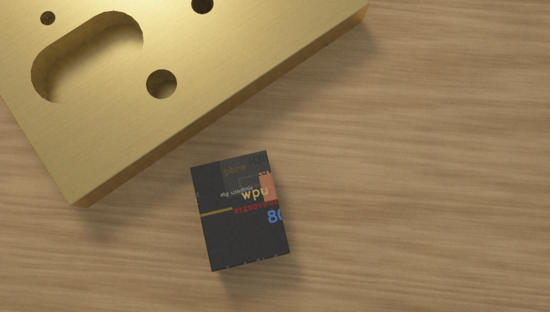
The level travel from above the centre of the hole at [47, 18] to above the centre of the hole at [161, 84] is 7.7 cm.
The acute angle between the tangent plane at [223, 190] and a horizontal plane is 0°.
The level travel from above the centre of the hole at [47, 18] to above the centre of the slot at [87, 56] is 3.3 cm.
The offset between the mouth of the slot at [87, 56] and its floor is 1.7 cm.
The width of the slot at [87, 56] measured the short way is 3.6 cm.
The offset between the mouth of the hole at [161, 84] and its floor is 1.9 cm.
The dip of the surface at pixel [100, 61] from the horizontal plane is 0°.
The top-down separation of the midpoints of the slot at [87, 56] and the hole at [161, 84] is 4.5 cm.
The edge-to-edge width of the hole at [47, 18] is 0.9 cm.
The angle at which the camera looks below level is 81°.
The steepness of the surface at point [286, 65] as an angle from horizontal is 90°.
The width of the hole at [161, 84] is 1.7 cm.
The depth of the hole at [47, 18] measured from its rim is 0.7 cm.
